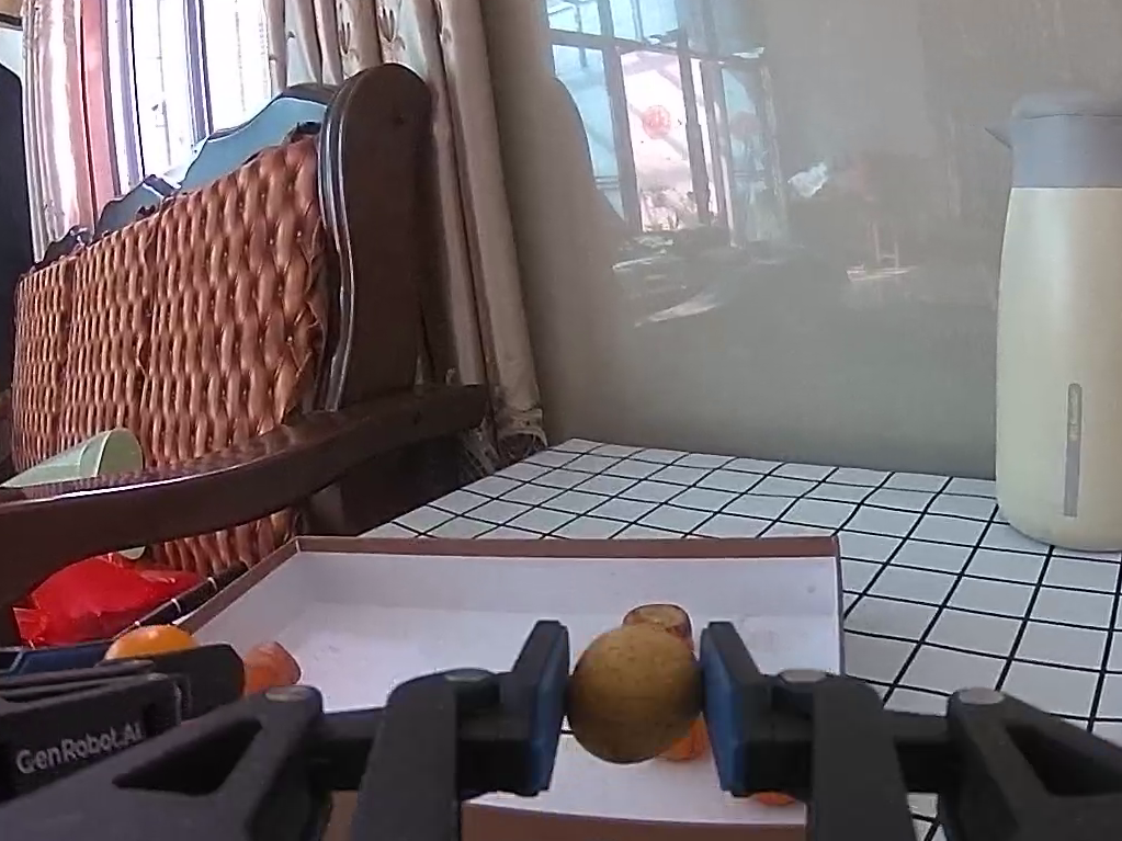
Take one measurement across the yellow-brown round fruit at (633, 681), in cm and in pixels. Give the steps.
Actual size ≈ 2.2 cm
Opposite edges: (633, 625), (633, 762)
Size in pixels = 762 − 625 = 137 px
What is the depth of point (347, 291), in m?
0.71
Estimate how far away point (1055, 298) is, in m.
0.41
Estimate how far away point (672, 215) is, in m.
0.70
